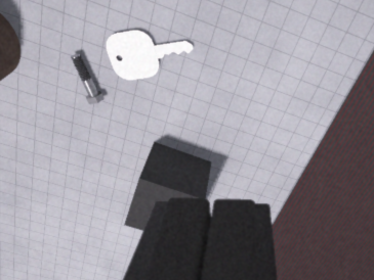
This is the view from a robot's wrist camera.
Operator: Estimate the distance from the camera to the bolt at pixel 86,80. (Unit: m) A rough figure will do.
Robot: 0.24 m
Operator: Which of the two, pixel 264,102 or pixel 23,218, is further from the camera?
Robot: Pixel 23,218
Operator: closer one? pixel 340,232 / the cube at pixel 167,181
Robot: The cube at pixel 167,181
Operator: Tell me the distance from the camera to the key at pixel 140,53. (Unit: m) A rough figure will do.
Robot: 0.23 m
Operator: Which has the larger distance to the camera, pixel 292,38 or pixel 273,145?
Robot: Pixel 273,145
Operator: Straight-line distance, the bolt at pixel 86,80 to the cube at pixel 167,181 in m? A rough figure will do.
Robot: 0.07 m
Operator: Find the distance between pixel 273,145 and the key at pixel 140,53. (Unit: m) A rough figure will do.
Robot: 0.10 m
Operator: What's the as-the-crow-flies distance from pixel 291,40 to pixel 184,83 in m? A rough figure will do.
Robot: 0.07 m
